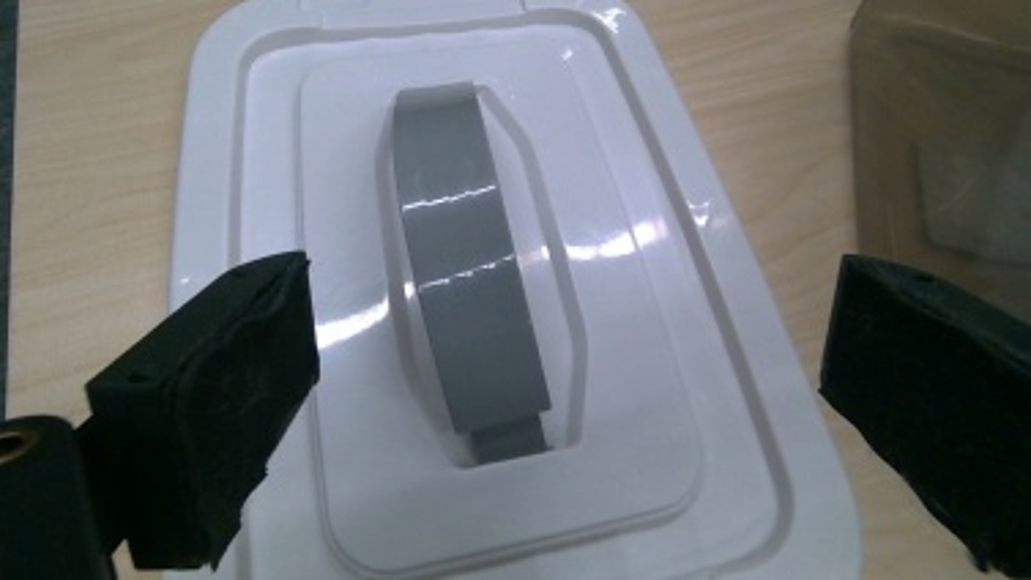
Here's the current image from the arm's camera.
**Question:** To pass between the grey handle and the lid without going around either, which side of the lid should the fingers skim past, right or left?
**Answer:** left

**Question:** To slide the lid toward the grey handle, which way do I push it, left or right, from the camera's view?
**Answer:** left

